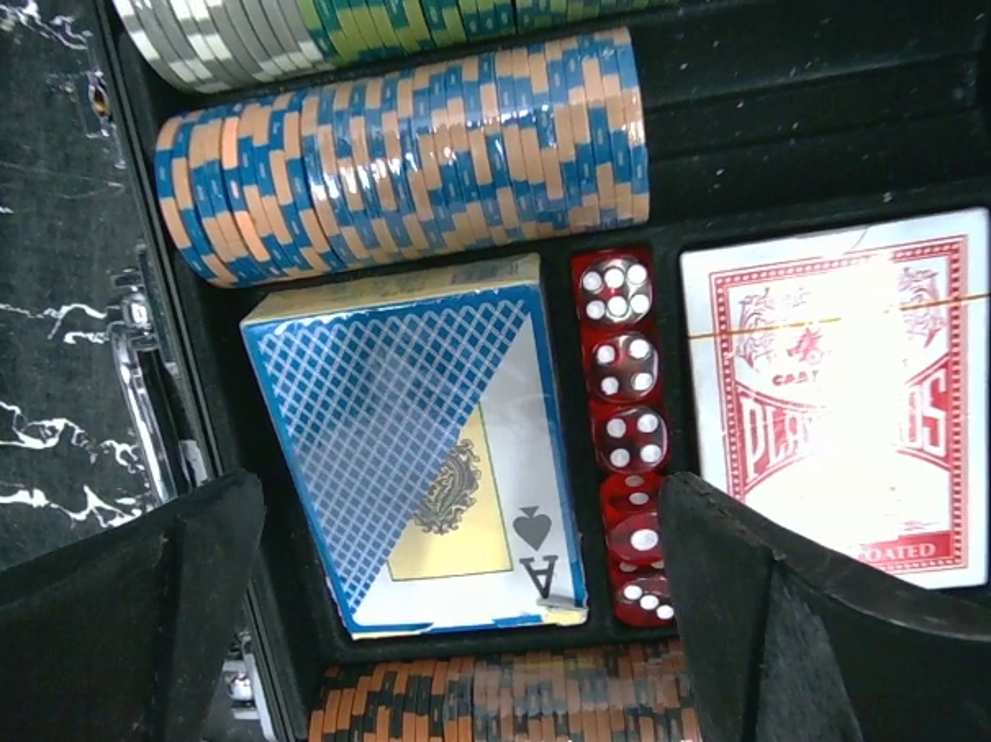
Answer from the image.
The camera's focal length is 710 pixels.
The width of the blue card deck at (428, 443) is 6.4 cm.
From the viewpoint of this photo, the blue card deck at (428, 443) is 16.7 cm away.
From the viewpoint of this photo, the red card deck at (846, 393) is 16.3 cm away.
